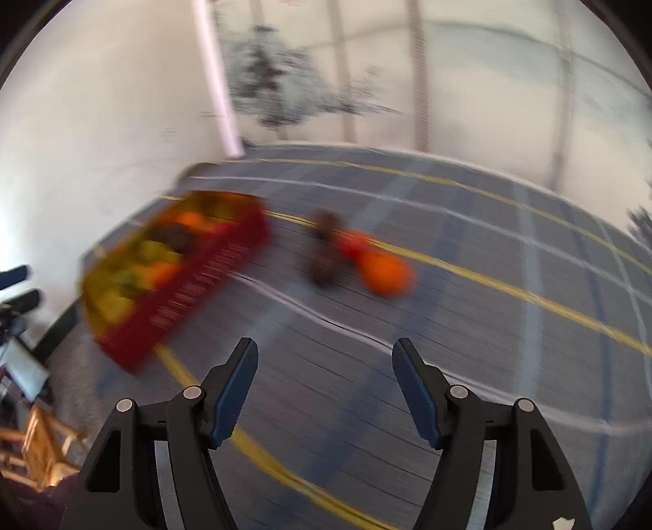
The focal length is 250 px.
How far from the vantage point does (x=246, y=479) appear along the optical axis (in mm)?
111

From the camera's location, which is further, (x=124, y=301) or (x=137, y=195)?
(x=137, y=195)

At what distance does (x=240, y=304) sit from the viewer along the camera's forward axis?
22.1 centimetres

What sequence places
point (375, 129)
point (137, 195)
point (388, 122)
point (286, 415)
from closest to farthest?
1. point (286, 415)
2. point (388, 122)
3. point (375, 129)
4. point (137, 195)

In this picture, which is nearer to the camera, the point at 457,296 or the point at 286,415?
the point at 286,415

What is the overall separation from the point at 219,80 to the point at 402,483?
209.0cm

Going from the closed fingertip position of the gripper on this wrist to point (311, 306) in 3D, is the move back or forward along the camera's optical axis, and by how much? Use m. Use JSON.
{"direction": "forward", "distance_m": 0.081}

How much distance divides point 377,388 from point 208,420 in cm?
11.7

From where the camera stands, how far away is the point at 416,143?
79.2 cm

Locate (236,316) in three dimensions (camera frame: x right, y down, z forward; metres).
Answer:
(-0.077, 0.035, 0.211)

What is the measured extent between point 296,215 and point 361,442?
0.918 ft

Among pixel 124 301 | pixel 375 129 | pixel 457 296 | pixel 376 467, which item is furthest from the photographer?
pixel 375 129

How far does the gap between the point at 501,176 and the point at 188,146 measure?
1.83 meters

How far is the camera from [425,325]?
18.2 cm

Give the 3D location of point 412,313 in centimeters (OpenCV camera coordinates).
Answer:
(7.1, 2.9, 19.2)

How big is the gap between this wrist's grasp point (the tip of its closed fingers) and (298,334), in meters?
0.07

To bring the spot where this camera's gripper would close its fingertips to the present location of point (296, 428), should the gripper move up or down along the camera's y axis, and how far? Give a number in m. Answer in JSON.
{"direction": "down", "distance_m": 0.059}

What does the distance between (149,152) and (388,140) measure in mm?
1481

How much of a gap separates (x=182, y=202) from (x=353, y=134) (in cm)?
101.8

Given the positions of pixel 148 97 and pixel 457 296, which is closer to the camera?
pixel 457 296

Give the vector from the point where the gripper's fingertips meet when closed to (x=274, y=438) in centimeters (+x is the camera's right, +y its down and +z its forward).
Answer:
(-3.3, 6.5, 0.3)

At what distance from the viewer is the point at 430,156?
1.554ft

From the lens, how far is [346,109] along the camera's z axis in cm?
102.0

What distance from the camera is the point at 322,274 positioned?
214 millimetres

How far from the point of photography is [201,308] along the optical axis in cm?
22.4

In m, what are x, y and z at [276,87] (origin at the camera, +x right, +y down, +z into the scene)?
(-0.275, -1.100, 1.126)

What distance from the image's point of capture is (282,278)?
24.0 cm
